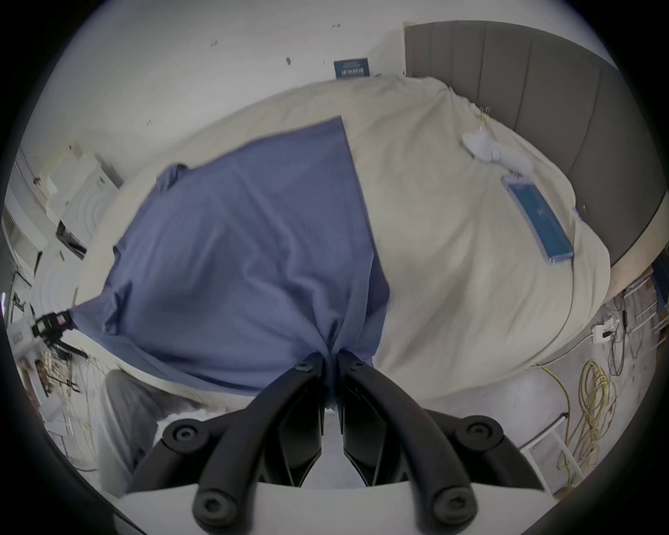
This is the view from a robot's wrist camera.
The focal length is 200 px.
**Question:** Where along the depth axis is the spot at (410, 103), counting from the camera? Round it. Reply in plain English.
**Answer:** The camera sees the spot at (410, 103) at a depth of 0.35 m.

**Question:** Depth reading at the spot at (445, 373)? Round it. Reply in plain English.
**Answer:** The spot at (445, 373) has a depth from the camera of 0.14 m.

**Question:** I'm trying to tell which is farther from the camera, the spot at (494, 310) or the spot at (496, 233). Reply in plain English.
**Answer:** Checking the spot at (494, 310) against the spot at (496, 233), the farther from the camera turns out to be the spot at (496, 233).

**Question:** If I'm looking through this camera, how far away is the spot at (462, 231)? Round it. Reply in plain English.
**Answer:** The range from the camera to the spot at (462, 231) is 0.19 m.

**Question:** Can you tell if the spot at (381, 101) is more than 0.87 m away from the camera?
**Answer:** No.

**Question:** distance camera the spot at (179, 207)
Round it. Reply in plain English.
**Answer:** In camera coordinates, the spot at (179, 207) has a depth of 0.32 m.

